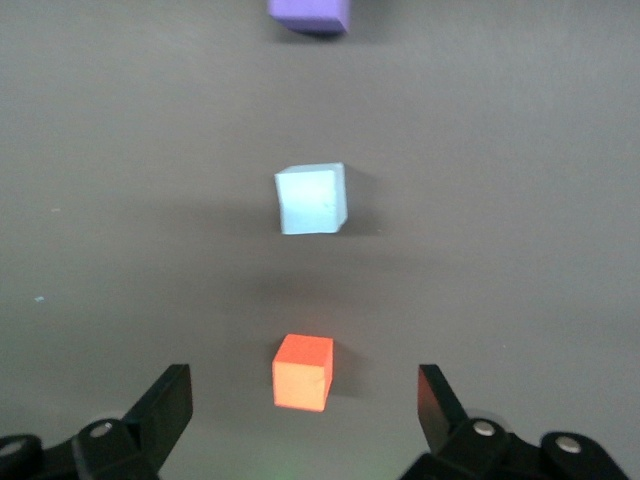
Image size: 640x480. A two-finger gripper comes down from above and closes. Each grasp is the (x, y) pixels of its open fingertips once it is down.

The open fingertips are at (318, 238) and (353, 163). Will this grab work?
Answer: Yes

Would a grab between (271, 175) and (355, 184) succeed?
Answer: Yes

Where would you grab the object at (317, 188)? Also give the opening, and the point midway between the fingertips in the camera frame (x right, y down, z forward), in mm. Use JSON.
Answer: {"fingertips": [[279, 204], [350, 199]], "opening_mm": 77, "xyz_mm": [-9, -42, 409]}

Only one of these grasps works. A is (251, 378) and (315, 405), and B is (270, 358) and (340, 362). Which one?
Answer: B

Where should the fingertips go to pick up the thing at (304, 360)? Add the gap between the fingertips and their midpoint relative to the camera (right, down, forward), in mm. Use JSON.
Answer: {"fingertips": [[271, 364], [338, 387]], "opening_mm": 89, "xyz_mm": [-22, 167, 480]}

